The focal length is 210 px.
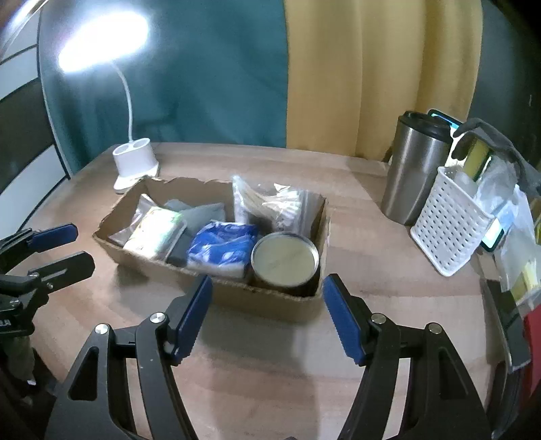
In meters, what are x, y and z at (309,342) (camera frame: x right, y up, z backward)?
(0.040, -0.115, -0.173)

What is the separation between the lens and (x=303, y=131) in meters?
0.430

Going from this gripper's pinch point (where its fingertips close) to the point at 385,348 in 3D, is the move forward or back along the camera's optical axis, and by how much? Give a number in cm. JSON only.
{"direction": "back", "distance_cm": 7.4}

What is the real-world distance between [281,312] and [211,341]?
76mm

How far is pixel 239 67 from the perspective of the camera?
34.2cm

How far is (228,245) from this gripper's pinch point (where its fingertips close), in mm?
69

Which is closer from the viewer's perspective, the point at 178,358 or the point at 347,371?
the point at 178,358

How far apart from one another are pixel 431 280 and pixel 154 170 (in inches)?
20.71

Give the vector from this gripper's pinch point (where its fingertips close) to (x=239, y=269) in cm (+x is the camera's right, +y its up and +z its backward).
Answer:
(-2.4, -0.2, -3.8)

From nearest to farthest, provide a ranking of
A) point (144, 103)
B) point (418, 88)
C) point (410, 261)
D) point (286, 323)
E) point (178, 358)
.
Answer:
point (178, 358) < point (286, 323) < point (410, 261) < point (418, 88) < point (144, 103)

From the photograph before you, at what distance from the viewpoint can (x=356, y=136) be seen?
15.89 inches

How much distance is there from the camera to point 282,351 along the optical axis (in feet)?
0.550

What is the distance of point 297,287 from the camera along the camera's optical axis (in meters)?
0.151

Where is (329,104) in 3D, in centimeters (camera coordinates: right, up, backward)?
(12.5, 23.8, -36.1)

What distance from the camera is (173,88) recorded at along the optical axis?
1.285ft

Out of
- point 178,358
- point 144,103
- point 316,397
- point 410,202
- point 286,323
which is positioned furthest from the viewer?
point 144,103

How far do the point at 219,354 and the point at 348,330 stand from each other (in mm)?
143

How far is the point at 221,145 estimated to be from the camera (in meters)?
0.490

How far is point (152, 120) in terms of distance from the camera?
47.1cm

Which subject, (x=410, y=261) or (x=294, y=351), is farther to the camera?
(x=410, y=261)

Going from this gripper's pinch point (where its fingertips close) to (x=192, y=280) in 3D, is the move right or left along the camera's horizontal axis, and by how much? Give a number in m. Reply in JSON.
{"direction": "left", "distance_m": 0.063}

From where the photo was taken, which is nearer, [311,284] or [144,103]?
[311,284]

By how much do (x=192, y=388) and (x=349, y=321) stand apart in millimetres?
164

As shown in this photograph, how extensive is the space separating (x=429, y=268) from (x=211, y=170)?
16.39 inches

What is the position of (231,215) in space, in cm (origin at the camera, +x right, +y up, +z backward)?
(-4.6, 0.9, -26.5)

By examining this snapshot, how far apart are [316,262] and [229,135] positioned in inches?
16.57

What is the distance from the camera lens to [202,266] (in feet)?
0.563
